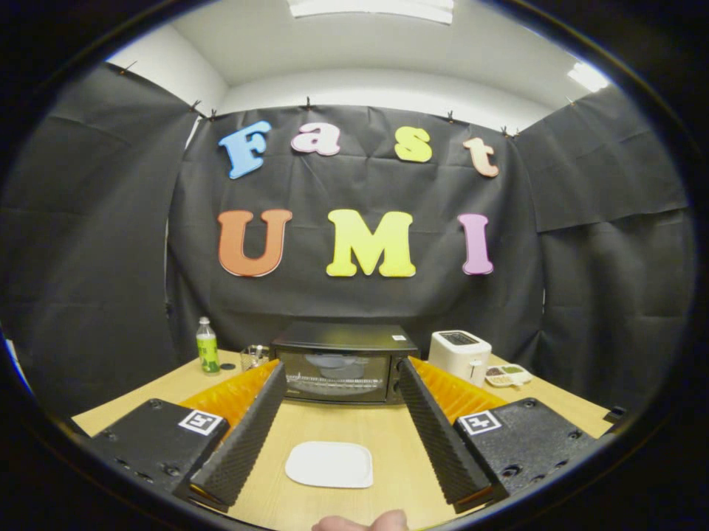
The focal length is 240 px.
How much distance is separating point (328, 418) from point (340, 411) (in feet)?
0.132

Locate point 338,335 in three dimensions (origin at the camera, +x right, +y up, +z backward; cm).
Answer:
(-3.9, -20.0, -57.3)

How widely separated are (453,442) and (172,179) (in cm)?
125.7

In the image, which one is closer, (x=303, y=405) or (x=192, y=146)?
(x=303, y=405)

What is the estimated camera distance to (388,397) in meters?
0.474

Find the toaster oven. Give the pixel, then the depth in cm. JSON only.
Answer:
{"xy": [343, 363], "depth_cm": 48.0}

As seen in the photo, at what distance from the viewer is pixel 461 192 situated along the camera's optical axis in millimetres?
996

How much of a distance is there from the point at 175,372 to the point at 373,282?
2.677 feet

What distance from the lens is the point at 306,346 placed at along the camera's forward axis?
0.485 meters

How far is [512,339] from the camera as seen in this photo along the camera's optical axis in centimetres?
94.4

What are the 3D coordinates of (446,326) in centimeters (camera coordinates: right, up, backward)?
(38.6, -28.7, -92.8)

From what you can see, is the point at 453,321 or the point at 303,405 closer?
the point at 303,405

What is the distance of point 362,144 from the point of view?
3.258 feet

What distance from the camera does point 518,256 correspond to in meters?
0.978

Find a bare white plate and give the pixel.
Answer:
(329, 464)

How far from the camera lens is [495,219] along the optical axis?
0.979 metres

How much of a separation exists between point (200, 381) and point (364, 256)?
77.7 cm

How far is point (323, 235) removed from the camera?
0.947 m

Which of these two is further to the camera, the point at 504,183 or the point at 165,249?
the point at 504,183
